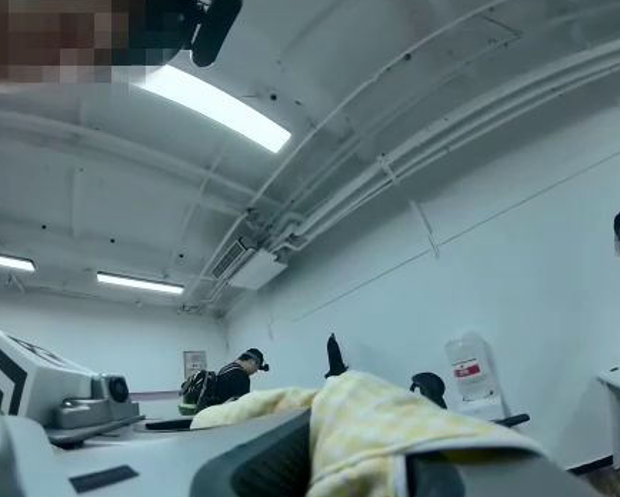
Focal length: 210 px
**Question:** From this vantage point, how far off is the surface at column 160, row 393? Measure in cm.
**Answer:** 264.3 cm

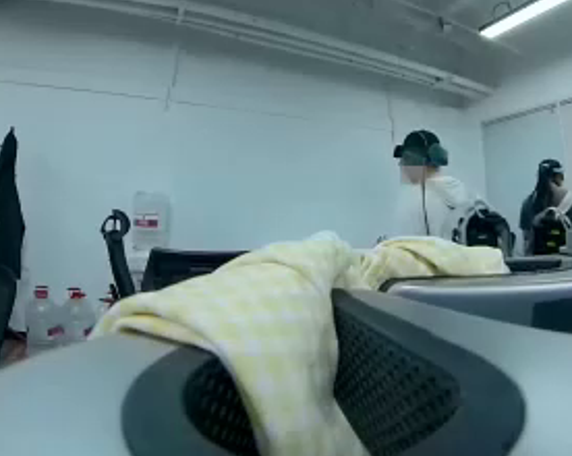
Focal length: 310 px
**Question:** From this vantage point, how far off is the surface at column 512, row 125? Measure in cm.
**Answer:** 297.2 cm

